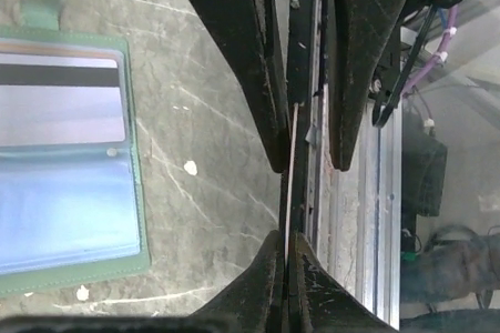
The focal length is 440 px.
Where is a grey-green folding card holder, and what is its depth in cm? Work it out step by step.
Position in the image: (44, 208)
Edges: (21, 1), (50, 288)
Apparent size = sqrt((50 - 21)^2 + (288 - 1)^2) = 288 px
True size ≈ 17.8 cm
Distance = focal length * true size / apparent size = 440 * 17.8 / 288 = 27.2 cm
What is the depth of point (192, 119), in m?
0.314
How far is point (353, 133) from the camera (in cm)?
12.2
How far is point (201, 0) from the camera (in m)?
0.087
